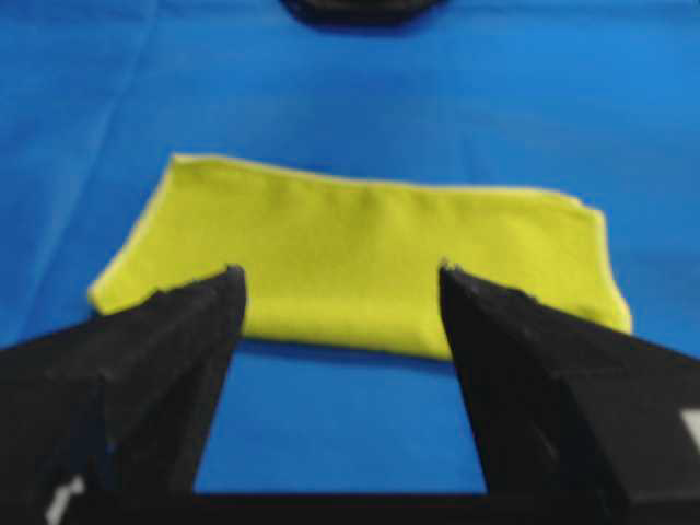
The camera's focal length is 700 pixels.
Checking: how far is the spot at pixel (230,329) from my camera right now?
=> 0.150 m
What's the depth of the spot at pixel (611,230) in this frame?
=> 0.466 m
How do the spot at pixel (370,172) and the spot at pixel (34,301) compare, which is closer to the camera?
=> the spot at pixel (34,301)
Which one is more distant from the lens: the spot at pixel (282,133) or the spot at pixel (607,238)?
=> the spot at pixel (282,133)
